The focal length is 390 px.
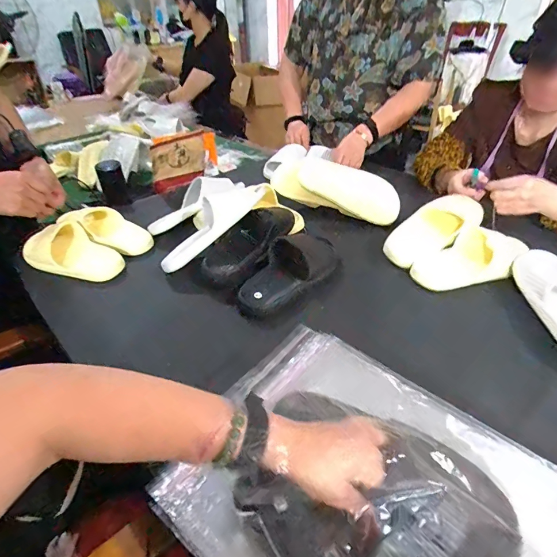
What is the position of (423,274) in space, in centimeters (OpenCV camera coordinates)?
(27.4, -0.8, 74.1)

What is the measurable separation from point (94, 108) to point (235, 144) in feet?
3.354

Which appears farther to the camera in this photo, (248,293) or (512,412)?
(248,293)

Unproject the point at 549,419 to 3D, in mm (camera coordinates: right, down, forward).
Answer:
(343, 179, 497)

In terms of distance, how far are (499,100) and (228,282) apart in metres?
0.893

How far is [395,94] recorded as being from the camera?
3.522 feet

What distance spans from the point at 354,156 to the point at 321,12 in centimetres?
46.5

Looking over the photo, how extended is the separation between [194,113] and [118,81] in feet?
1.538

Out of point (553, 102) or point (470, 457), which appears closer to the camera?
point (470, 457)

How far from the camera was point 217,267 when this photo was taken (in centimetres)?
72.1

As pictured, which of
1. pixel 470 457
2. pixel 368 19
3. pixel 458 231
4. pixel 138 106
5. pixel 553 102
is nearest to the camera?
pixel 470 457

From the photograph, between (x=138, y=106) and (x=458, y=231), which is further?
(x=138, y=106)

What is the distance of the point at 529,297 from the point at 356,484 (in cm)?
46.7

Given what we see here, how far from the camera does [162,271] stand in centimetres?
76.2

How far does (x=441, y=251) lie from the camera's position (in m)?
0.772

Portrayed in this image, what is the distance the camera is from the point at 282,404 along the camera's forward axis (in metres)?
0.496

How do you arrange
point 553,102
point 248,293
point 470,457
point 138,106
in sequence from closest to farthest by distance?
point 470,457
point 248,293
point 553,102
point 138,106

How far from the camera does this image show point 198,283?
2.352ft

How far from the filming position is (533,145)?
1011 mm

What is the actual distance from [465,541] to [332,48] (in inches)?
46.84

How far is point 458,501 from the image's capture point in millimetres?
335

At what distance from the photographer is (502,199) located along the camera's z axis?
2.635 ft

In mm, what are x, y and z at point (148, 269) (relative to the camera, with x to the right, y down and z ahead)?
(-260, -18, 781)
